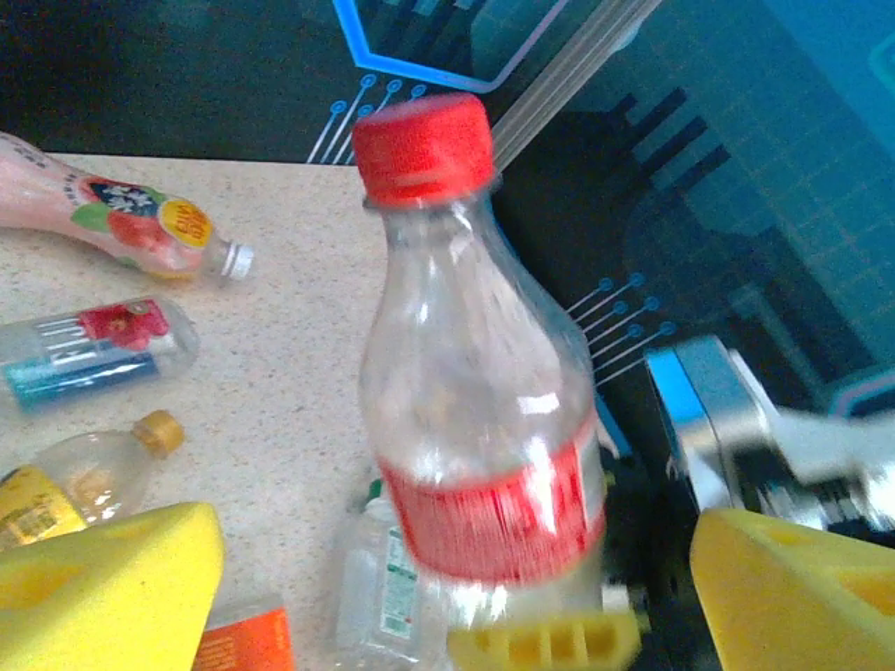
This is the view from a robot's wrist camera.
If a caption for this image read 'the pink bottle near [127, 224] is on the left, the cola bottle near [484, 420] is on the right', would the caption contain an error? Answer in JSON.
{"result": "no"}
Suppose the pink bottle near [127, 224] moved straight down the image without any sideways drift. Would it end up in the left half of the frame? Answer in JSON.
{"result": "yes"}
To drag a selection box from the center of the cola bottle near [484, 420] to the center of the pink bottle near [127, 224] in top-origin pixel coordinates, would the y displacement be positive or negative? Answer in JSON.
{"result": "negative"}
In a depth map from this camera where larger values mean farther, would the pink bottle near [127, 224] have a smaller value than the cola bottle near [484, 420]? Answer in JSON.
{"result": "no"}
If both were the same real size, which would look smaller in the photo: the pink bottle near [127, 224] or the cola bottle near [484, 420]? Answer in JSON.
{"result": "the pink bottle"}
